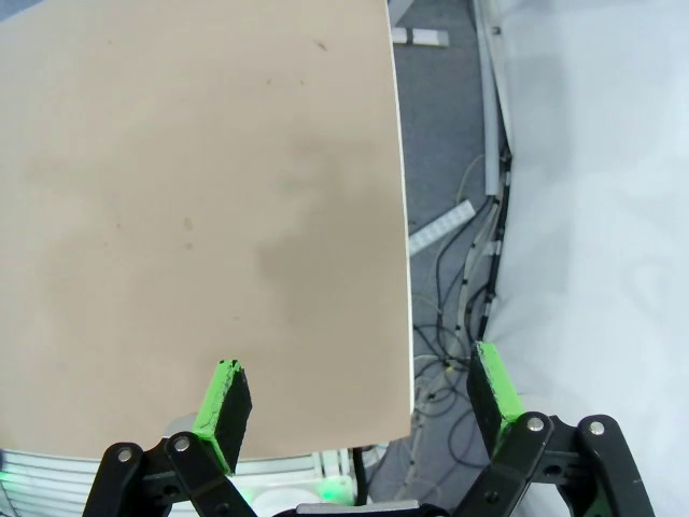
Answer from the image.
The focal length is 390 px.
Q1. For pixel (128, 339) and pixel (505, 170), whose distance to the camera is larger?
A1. pixel (505, 170)

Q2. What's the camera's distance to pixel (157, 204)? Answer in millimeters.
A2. about 369 mm

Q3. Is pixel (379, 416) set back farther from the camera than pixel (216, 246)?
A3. yes

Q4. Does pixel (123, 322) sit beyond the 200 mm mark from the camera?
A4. yes

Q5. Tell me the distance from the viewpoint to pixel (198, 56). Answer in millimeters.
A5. about 345 mm

